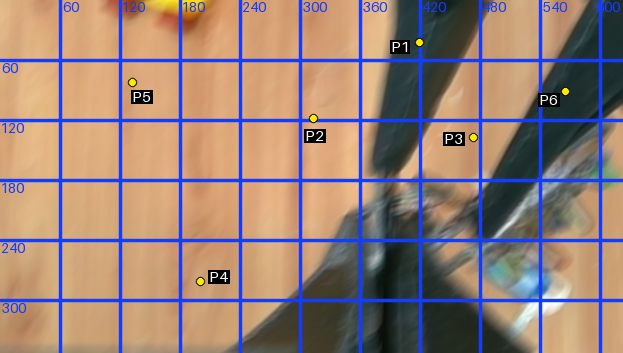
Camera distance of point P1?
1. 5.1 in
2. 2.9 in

1

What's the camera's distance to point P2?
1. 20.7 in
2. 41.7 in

1

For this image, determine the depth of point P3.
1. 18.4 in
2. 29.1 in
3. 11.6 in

1

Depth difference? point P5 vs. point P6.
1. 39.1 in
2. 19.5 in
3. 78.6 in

2

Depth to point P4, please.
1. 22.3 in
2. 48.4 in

1

